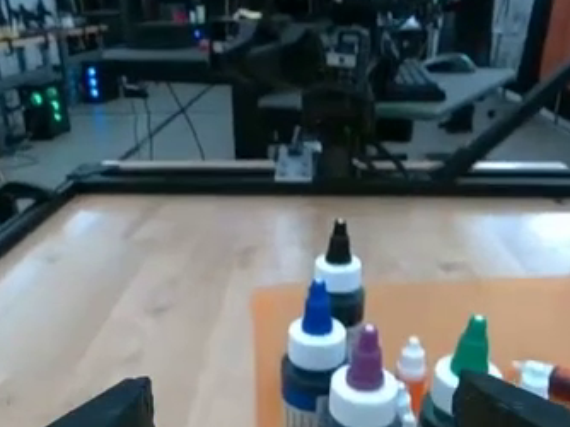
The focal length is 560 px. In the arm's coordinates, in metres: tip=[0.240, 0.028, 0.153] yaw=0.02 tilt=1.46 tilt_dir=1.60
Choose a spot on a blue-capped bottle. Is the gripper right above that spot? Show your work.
Blue-capped bottle: at (313, 361)
Going straight down, the gripper lands: below the picture
Gap right in the picture ≈ 0.017 m
Gap up in the picture ≈ 0.125 m
Picture right, in the arm's axes = (cos(yaw), sin(yaw)) = (cos(0.02), sin(0.02)) = (1.000, 0.020)
Picture up, in the arm's axes = (-sin(yaw), cos(yaw)) = (-0.020, 1.000)
Move = gap right * picture right + gap up * picture up = 0.017 * (1.000, 0.020) + 0.125 * (-0.020, 1.000) = (0.015, 0.125) m
Target = tip + move = (0.240, 0.028) + (0.015, 0.125) = (0.255, 0.153) m
Distance to move = sqrt(0.015^2 + 0.125^2) = 0.126 m
Lined up (within 0.02 m)? 0.126 >= 0.02, so no
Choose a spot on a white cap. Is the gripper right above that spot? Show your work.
White cap: at (362, 410)
Going straight down, the gripper lands: below the picture
Gap right in the picture ≈ 0.033 m
Gap up in the picture ≈ 0.083 m
Picture right, in the arm's axes = (cos(yaw), sin(yaw)) = (cos(0.02), sin(0.02)) = (1.000, 0.020)
Picture up, in the arm's axes = (-sin(yaw), cos(yaw)) = (-0.020, 1.000)
Move = gap right * picture right + gap up * picture up = 0.033 * (1.000, 0.020) + 0.083 * (-0.020, 1.000) = (0.031, 0.084) m
Target = tip + move = (0.240, 0.028) + (0.031, 0.084) = (0.271, 0.112) m
Distance to move = sqrt(0.031^2 + 0.084^2) = 0.090 m
Lined up (within 0.02 m)? 0.090 >= 0.02, so no
